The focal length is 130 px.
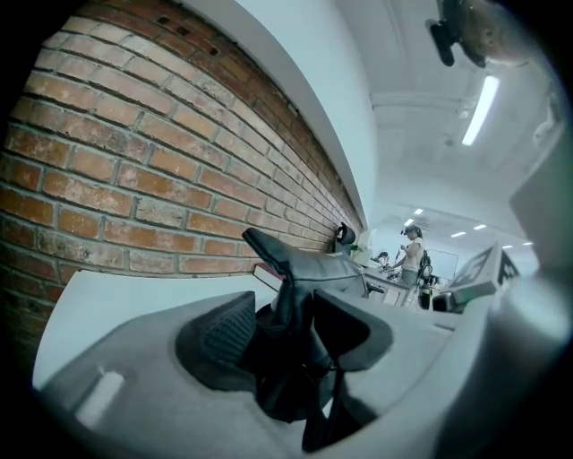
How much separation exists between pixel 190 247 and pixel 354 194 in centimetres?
121.0

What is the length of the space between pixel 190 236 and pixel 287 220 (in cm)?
39.7

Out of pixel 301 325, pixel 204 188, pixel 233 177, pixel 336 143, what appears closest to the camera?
pixel 301 325

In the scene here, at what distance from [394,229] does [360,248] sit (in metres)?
2.283

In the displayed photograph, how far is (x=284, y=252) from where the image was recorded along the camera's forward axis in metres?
0.111

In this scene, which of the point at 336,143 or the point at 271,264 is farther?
the point at 336,143

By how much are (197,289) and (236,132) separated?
44.6 cm

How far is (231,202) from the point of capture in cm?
37.5

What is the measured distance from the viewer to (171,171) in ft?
0.770

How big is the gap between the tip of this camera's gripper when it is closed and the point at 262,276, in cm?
40.1

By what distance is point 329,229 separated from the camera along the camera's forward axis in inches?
41.47

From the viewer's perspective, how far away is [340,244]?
1.036 m

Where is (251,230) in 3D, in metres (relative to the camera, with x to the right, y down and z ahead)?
(-0.030, 0.003, 0.113)

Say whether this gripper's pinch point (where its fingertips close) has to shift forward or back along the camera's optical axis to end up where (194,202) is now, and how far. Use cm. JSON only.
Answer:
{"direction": "forward", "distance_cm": 18.4}

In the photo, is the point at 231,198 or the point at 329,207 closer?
the point at 231,198

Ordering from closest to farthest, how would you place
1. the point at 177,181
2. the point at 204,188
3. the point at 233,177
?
1. the point at 177,181
2. the point at 204,188
3. the point at 233,177

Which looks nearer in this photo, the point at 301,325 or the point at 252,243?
the point at 301,325

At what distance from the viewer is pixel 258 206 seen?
456 millimetres

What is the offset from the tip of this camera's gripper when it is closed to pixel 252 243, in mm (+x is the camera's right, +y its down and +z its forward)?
(-35, -40, -1)

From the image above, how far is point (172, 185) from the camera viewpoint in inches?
9.60

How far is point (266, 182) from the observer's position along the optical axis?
1.508ft

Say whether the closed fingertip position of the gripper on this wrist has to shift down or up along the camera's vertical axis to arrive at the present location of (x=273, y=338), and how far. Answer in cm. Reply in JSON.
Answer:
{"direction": "down", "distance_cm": 2.9}

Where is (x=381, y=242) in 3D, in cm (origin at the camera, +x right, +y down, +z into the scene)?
(242.4, 38.6, 299.6)

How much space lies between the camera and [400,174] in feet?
7.091

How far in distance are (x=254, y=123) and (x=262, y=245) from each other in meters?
0.435

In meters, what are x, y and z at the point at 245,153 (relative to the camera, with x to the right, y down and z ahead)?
(-0.122, -0.222, 0.370)

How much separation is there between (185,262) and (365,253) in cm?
187.5
